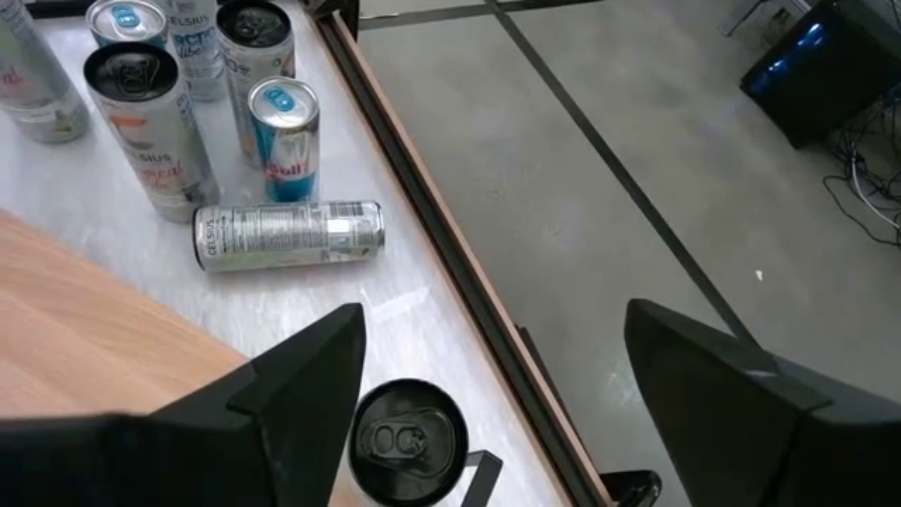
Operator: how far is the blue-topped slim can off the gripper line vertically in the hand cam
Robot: Up by 1.4cm.
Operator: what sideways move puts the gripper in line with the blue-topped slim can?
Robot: Left by 13.5cm.
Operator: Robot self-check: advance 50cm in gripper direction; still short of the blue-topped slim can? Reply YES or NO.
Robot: NO.
